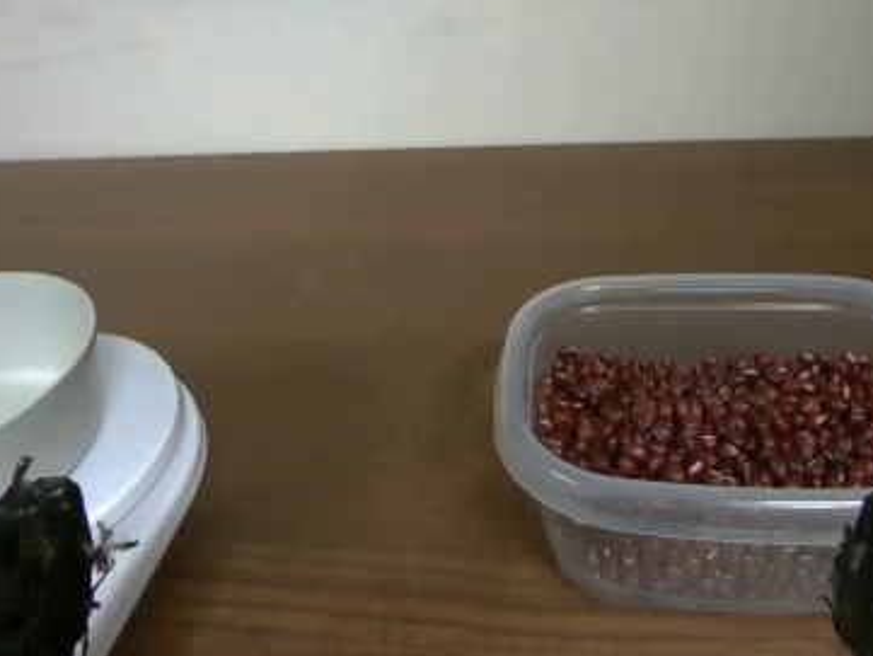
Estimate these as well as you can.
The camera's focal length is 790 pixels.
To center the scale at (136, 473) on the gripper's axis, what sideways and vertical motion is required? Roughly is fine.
13 cm left; 13 cm down.
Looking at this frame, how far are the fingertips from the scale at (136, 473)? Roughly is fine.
Roughly 24 cm.
